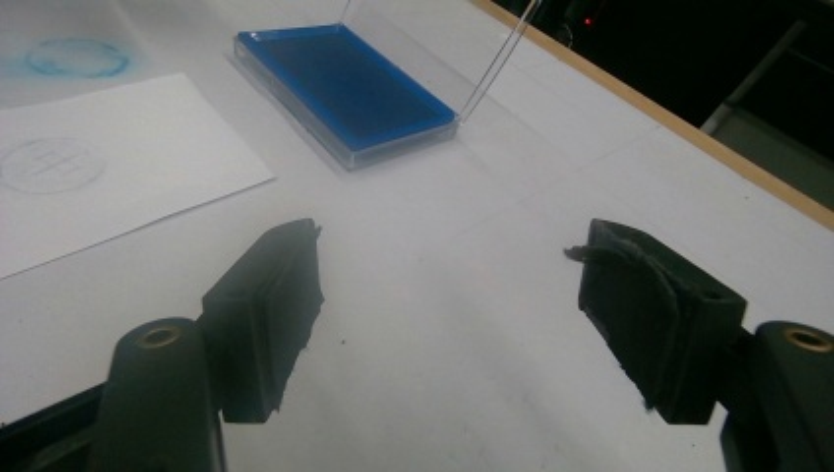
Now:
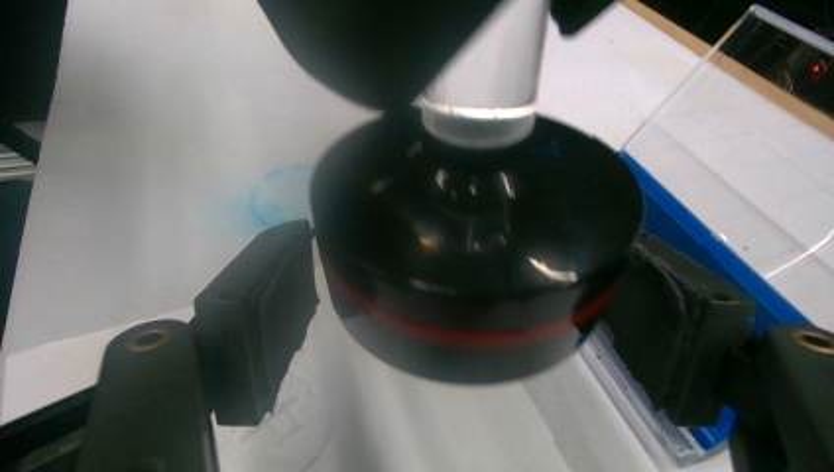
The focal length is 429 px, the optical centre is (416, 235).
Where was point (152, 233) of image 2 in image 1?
out of view
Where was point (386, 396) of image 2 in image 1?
[147, 151]
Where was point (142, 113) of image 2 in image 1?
out of view
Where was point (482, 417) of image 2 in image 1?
[218, 157]
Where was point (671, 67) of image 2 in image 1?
out of view
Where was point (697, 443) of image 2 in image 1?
[348, 148]
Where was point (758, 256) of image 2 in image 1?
[435, 85]
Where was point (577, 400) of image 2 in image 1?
[286, 148]
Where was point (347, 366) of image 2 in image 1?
[117, 139]
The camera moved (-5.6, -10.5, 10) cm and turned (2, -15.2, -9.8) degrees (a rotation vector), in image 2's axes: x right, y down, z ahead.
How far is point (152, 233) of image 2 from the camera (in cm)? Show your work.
Match in image 1: out of view, so can't triangulate
Depth ≈ 17.1 cm
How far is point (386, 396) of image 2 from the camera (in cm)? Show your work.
Match in image 1: (147, 151)
Lens distortion: small
With the camera's turn undone = (147, 151) rotated by (-2, 15.2, 9.8) degrees = (301, 145)
Shift in y = 145 - 396 = -251 px
Pixels from centre = 145 - 235 = -90 px
Depth = (focal length × move down - pixels from centre × move ahead) / shift = (429 × (-10.5) - (-90) × 10) / (-251) = (-4504.5 - (-900)) / (-251) = -3604.5 / (-251) = 14.4 cm
